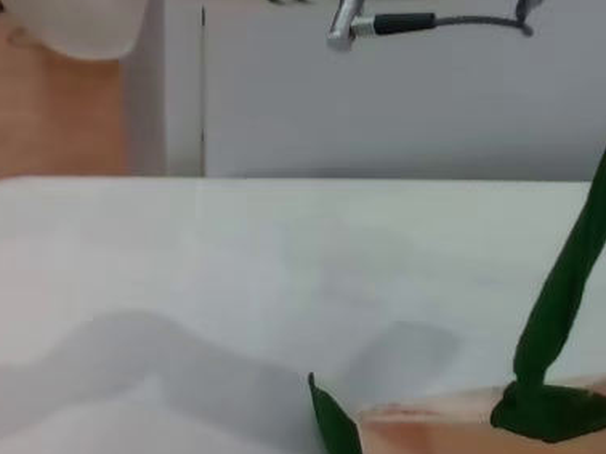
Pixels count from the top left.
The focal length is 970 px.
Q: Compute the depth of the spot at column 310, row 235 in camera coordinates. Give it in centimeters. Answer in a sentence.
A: Looking through the camera, the spot at column 310, row 235 is about 66.5 cm away.
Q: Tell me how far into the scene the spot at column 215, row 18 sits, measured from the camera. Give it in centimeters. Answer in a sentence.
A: The spot at column 215, row 18 has a depth from the camera of 72.9 cm.
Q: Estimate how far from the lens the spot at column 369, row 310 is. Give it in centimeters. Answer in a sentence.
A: Relative to the camera, the spot at column 369, row 310 sits at a depth of 57.4 cm.
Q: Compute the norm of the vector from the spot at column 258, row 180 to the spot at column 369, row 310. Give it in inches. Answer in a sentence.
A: The estimated distance from the spot at column 369, row 310 to the spot at column 258, row 180 is 8.3 in.
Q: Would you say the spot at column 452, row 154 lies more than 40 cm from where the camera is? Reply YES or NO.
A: YES
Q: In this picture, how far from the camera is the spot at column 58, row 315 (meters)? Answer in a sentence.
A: Measured from the camera, the spot at column 58, row 315 is 0.564 m away.
